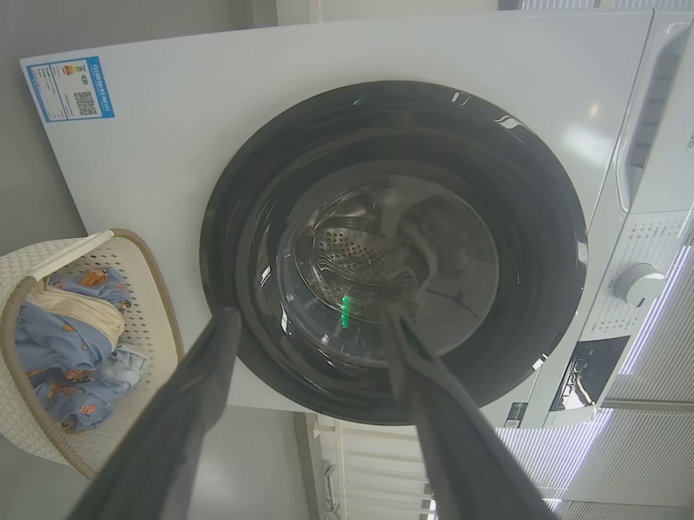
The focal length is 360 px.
What's the range from the camera to the control knob?
1: 43.1 centimetres 2: 86.6 centimetres
Answer: 1
How wide should I open the fingers to get around the control knob?
1: 25.2 centimetres 2: 5.4 centimetres 3: 11.6 centimetres 4: 54.8 centimetres
Answer: 2
How far away does the door sit from the point where this was shot?
1: 27.5 centimetres 2: 39.4 centimetres
Answer: 2
